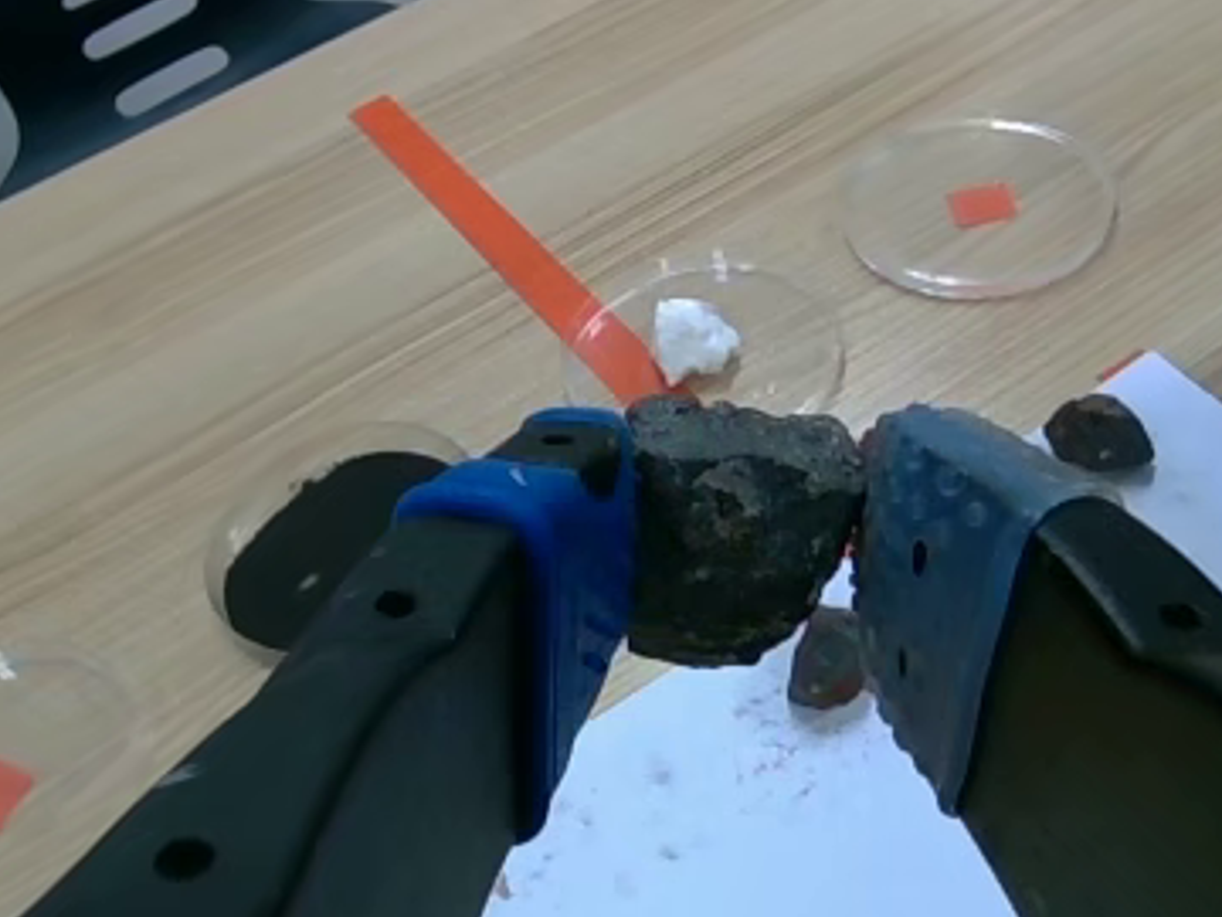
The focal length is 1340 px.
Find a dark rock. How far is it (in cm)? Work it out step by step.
Pixel: (745, 497)
Edge pixels: (746, 409), (746, 660)
Size in the image = 660 - 409 = 251 px
Real size ≈ 2.8 cm
Depth = focal length * real size / size in the image = 1340 * 2.8 / 251 = 14.9 cm
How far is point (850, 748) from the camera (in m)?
0.336
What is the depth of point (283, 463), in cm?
43.8
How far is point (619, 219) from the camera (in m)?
0.491
